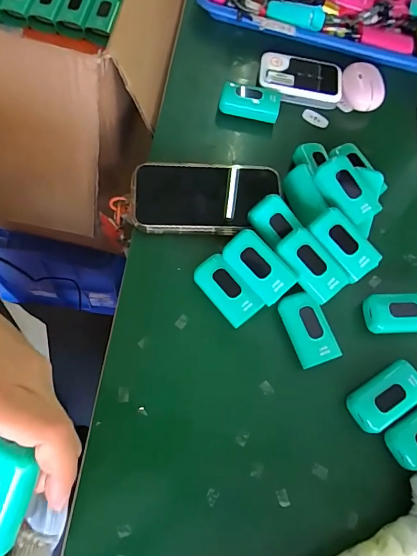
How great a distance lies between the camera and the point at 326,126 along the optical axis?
17.28 inches

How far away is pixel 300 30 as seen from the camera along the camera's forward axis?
1.500 feet

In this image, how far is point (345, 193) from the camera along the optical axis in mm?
341

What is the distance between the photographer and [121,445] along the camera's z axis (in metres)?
0.29

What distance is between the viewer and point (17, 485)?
17.3cm

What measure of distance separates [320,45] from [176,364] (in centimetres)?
42.5

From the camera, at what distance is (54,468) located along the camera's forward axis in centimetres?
16.7

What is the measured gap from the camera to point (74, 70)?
1.116 ft

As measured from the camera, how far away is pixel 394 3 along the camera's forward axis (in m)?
0.49

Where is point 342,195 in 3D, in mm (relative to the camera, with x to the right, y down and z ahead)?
(123, -75, 341)

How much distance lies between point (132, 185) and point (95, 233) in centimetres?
12.4

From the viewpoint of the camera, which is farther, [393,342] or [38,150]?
[38,150]

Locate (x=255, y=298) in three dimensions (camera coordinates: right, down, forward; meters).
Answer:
(0.042, 0.019, 0.324)

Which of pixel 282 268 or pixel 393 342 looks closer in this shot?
pixel 282 268

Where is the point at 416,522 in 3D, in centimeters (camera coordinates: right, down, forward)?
(15.9, 18.7, 27.2)

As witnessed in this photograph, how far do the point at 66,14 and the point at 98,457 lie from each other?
0.52 metres

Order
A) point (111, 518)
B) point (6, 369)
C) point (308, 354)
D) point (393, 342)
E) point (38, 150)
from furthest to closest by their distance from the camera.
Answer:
point (38, 150), point (393, 342), point (308, 354), point (111, 518), point (6, 369)

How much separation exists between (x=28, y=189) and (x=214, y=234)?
23.5 cm

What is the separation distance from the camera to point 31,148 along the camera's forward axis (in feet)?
1.31

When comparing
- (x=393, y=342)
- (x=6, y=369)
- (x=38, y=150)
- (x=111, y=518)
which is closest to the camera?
(x=6, y=369)

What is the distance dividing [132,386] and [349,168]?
279 mm

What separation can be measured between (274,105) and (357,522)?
409mm
